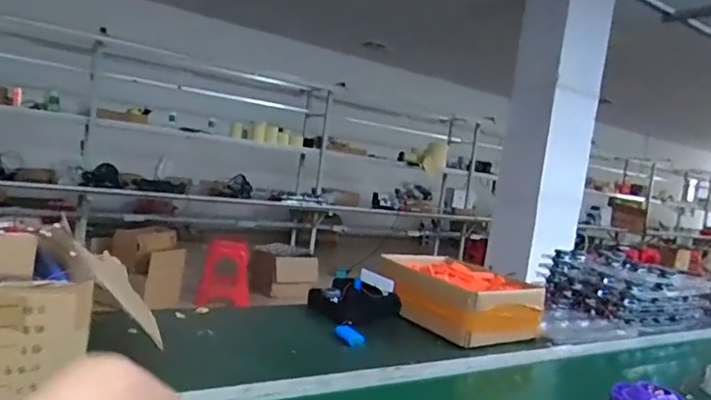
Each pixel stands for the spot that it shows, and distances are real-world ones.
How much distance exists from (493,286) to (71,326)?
2.949 feet

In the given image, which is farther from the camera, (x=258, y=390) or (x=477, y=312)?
(x=477, y=312)

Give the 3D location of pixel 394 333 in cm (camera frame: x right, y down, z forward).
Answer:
(9.5, 32.5, 122.6)

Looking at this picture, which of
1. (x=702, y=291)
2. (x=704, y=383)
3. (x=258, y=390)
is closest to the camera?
(x=258, y=390)

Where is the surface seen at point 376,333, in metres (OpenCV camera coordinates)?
(0.052, 0.326, 1.234)

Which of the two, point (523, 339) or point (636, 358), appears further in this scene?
point (636, 358)

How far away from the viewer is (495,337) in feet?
3.734

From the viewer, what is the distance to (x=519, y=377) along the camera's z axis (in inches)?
49.77

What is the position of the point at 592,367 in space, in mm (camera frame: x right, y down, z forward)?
(665, 469, 1416)

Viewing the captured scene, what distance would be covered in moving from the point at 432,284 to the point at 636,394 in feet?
1.517

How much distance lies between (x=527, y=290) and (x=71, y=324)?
0.922 metres

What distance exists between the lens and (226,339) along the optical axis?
99.1 centimetres

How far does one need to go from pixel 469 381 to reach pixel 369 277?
0.359 metres

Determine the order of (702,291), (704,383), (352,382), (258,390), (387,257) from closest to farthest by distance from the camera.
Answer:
1. (258,390)
2. (352,382)
3. (704,383)
4. (387,257)
5. (702,291)

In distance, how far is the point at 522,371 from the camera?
50.05 inches

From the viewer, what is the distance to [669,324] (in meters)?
1.520

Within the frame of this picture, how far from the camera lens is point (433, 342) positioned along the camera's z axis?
1.166 meters

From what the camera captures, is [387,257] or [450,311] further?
[387,257]

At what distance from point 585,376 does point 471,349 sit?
0.510 m

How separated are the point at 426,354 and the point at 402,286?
0.618 ft

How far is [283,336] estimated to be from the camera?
1.033m

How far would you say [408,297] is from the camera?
1.252 m

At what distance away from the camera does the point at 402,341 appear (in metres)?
1.213
